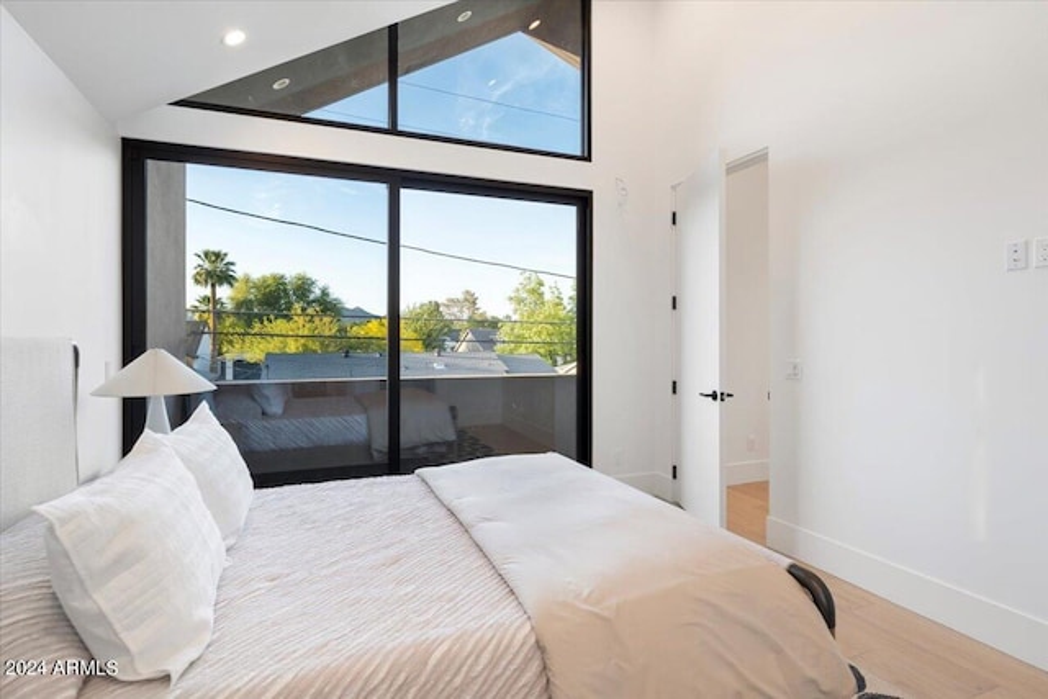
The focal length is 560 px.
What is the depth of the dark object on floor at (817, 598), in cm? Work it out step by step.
Endpoints: (788, 564), (836, 631)
Actual size ≈ 22.7 cm
Size in pixels = √((836 − 788)² + (631 − 564)²) = 82 px
Depth = focal length × actual size ÷ size in pixels = 560 × 22.7 ÷ 82 = 155.0 cm
